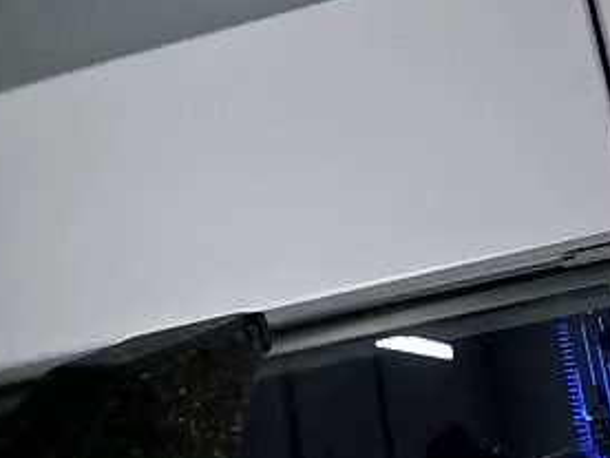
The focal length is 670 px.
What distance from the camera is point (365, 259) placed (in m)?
0.802

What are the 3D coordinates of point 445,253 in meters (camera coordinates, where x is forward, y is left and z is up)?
(0.767, -0.160, -0.027)

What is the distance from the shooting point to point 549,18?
776 millimetres

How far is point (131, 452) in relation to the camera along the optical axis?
0.073 m

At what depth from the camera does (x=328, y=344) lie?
2.745ft

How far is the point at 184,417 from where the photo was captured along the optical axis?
3.27 inches

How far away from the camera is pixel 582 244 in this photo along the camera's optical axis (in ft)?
2.359

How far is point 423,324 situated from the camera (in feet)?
2.611

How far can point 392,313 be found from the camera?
0.814 m

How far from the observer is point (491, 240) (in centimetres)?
74.9
